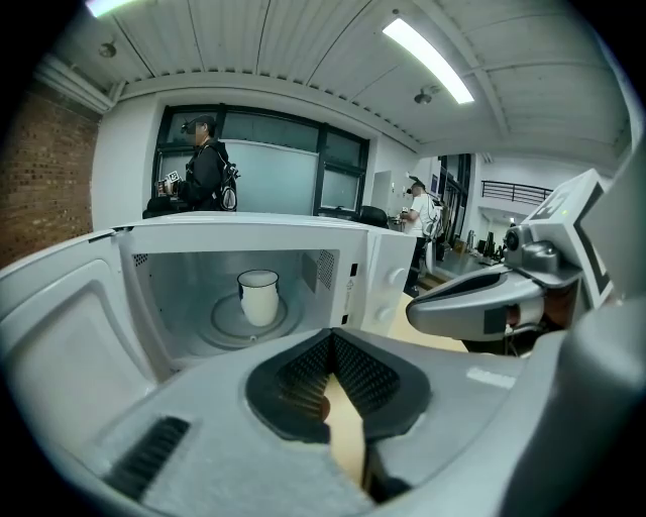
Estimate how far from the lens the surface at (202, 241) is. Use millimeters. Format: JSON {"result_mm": 145}
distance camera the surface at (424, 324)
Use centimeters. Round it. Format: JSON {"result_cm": 10}
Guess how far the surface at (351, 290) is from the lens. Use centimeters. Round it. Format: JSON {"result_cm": 26}
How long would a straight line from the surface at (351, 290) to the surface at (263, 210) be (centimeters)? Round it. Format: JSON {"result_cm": 217}
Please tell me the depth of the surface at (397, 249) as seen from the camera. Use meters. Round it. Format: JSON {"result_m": 0.23}
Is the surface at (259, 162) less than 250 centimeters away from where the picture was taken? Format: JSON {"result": true}
